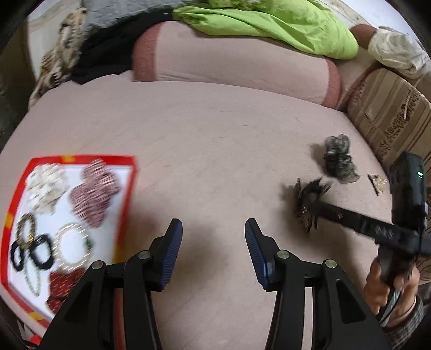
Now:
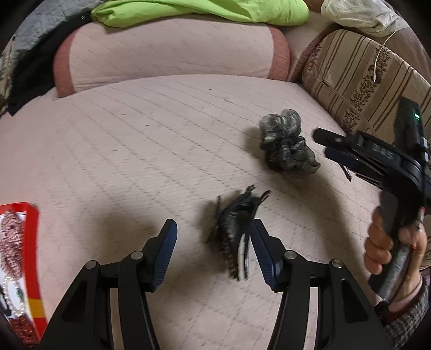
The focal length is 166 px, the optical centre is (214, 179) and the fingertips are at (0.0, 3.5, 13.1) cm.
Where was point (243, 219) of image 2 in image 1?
[313, 199]
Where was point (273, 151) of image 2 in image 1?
[332, 161]
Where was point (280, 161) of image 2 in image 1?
[336, 169]
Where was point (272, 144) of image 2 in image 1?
[332, 157]
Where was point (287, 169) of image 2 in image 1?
[340, 175]
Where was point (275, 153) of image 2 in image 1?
[334, 162]
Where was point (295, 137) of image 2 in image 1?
[345, 155]
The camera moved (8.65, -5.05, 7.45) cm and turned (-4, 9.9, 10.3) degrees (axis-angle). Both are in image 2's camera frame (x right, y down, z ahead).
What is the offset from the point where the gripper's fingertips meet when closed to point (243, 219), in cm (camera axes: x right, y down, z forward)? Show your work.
Match in image 1: (313, 199)
Lens distortion: large, but it has little effect on this depth
Without the rotation = (313, 199) rotated by (4, -9.9, -10.3) degrees = (278, 172)
Shift in y = 172 − 219 = -47 px
Pixels from centre = 172 − 179 = -7 px
Depth = (focal length × move down − pixels from centre × move ahead) ÷ shift = (166 × (-5.05) − (-7) × 7.45) ÷ (-47) = (-838.3 − (-52.15)) ÷ (-47) = -786.15 ÷ (-47) = 16.7 cm
Right of the camera = (x − centre x) × depth ÷ focal length = (243 − 214) × 16.7 ÷ 166 = 2.9 cm
Down from the camera = (y − centre y) × depth ÷ focal length = (219 − 179) × 16.7 ÷ 166 = 4.0 cm
From the fingertips = (right, down, depth) − fingertips = (2.9, 4.0, 16.7) − (0.0, 3.5, 13.1) = (2.9, 0.5, 3.6) cm
Between the fingers? no
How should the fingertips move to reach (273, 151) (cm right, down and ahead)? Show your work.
Match in image 1: (332, 161)
Lens distortion: too large to triangulate
Depth ≈ 21.0 cm
Right of the camera ≈ 7.8 cm
Down from the camera ≈ -3.7 cm
From the fingertips = (right, down, depth) − fingertips = (7.8, -3.7, 21.0) − (0.0, 3.5, 13.1) = (7.8, -7.2, 7.9) cm
Between the fingers? no
